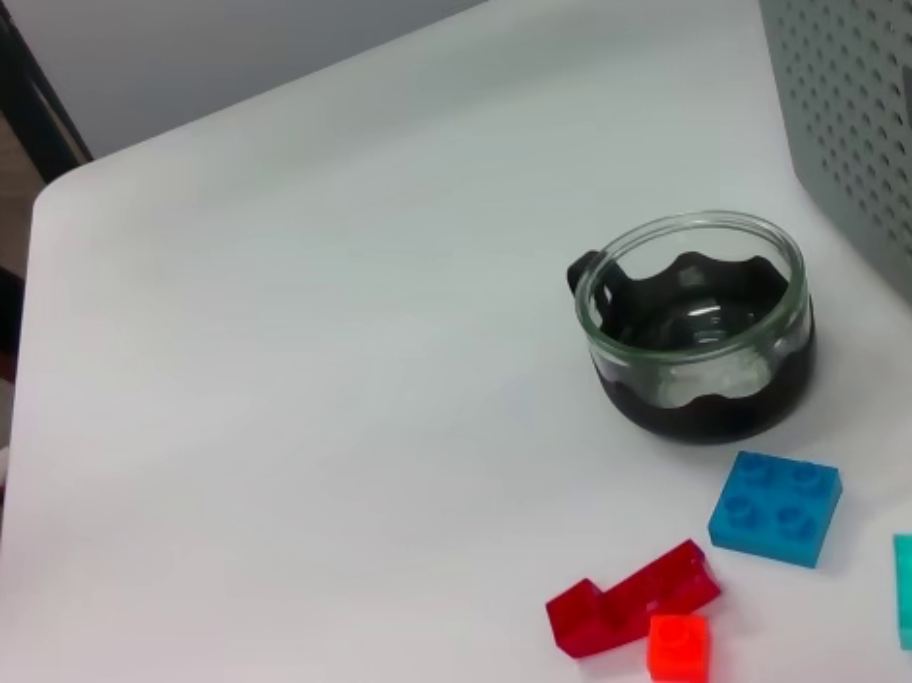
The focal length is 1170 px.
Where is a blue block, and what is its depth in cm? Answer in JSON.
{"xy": [775, 507], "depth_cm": 35.2}
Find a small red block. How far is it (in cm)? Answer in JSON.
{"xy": [676, 635], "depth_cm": 33.0}
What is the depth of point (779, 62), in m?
0.434
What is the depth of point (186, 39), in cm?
82.7
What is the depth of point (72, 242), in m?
0.637
